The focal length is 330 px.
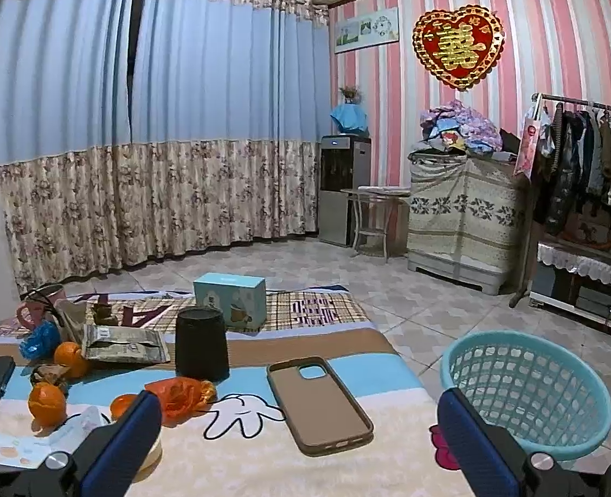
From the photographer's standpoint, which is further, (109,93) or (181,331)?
(109,93)

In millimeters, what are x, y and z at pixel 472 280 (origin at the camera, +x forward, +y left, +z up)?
(2041, -1121, -188)

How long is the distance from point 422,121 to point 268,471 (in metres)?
2.482

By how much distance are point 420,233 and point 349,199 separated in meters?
0.869

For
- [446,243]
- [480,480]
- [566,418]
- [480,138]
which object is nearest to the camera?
[480,480]

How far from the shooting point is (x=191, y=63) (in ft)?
7.604

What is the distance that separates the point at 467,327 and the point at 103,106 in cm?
272.3

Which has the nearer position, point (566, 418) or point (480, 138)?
point (566, 418)

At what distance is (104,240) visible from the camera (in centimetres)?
214.8

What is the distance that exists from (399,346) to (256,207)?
2030 millimetres

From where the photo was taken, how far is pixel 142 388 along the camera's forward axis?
13.24 inches

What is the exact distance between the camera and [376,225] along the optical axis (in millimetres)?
2968

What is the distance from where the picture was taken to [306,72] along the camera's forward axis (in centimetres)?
302.6

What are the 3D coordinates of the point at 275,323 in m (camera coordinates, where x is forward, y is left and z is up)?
(0.519, 0.047, -0.118)

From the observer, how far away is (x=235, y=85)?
8.598 ft

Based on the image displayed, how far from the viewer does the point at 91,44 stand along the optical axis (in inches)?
68.79

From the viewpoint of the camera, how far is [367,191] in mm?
2681
